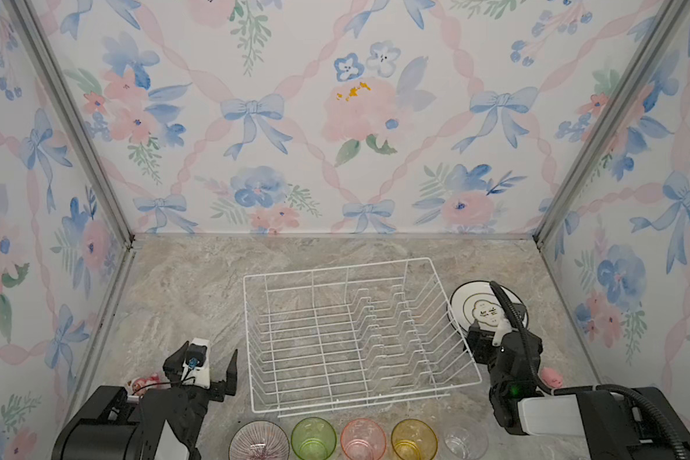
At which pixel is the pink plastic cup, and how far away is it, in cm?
(363, 441), 86.3 cm
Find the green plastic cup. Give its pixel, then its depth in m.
(314, 439), 0.863 m
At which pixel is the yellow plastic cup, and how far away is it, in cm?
(414, 442), 85.8 cm
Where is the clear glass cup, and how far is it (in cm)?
(461, 443), 86.6 cm
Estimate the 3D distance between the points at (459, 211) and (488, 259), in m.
0.16
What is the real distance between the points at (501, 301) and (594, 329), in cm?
49.0
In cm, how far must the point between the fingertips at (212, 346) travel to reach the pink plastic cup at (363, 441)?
35.9
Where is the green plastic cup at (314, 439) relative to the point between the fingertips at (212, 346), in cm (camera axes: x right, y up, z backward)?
20.9, -18.0, 2.3
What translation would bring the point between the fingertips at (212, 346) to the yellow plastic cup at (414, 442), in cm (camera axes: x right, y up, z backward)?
40.6, -18.4, 2.8
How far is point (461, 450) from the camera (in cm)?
85.9
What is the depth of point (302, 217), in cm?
121.7
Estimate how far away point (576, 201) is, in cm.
112.7
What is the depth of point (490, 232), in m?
1.27
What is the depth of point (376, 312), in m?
1.07
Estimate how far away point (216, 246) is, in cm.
121.2
